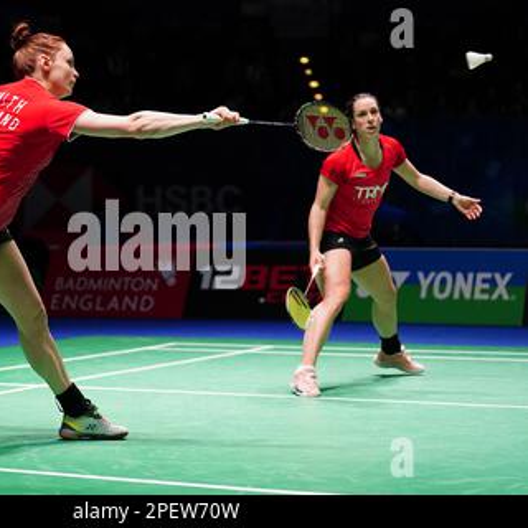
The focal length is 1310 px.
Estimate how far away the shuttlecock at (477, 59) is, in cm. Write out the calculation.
Edge pixels: (465, 57), (493, 57)
Actual span ≈ 19.0 cm
Apparent span = 493 - 465 = 28 px
Distance = focal length · actual span / apparent span = 1310 · 19.0 / 28 = 888.9 cm
